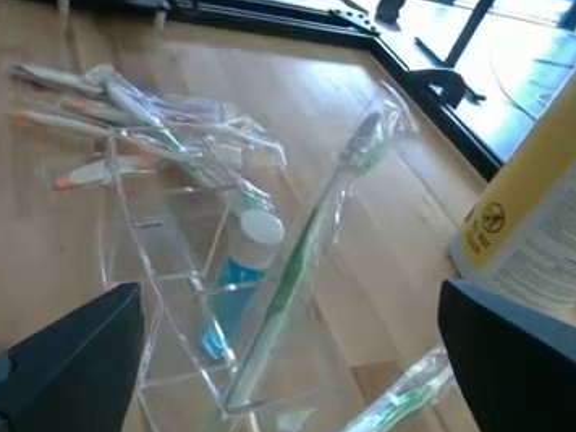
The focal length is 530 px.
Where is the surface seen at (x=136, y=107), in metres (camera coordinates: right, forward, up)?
(-0.128, 0.433, 0.092)

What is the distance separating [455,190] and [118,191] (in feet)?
1.103

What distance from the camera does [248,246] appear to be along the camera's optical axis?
24.9cm

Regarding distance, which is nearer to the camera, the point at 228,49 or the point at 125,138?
the point at 125,138

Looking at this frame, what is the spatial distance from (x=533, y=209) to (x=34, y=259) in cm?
33.5

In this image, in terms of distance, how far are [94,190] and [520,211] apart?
0.306 metres

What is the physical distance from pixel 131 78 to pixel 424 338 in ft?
1.134

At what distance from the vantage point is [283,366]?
30.9cm

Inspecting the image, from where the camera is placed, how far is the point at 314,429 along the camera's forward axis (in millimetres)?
284

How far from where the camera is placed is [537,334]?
8.1 cm

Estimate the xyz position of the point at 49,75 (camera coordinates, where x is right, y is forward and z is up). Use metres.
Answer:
(-0.205, 0.432, 0.121)

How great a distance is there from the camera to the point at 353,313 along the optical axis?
36.2cm

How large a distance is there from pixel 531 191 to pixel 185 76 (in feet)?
1.099

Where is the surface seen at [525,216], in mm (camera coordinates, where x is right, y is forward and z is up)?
(169, 387, 0)

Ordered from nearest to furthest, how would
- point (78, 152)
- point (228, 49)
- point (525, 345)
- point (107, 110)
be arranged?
point (525, 345)
point (78, 152)
point (107, 110)
point (228, 49)

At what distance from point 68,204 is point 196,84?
0.222 m

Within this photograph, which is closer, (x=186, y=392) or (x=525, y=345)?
(x=525, y=345)

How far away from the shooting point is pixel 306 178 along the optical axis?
0.465m

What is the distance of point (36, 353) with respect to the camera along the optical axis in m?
0.070

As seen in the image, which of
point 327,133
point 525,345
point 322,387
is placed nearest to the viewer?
point 525,345

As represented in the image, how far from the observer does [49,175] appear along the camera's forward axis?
0.356 meters

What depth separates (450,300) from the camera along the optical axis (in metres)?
0.105

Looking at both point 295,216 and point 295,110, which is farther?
point 295,110
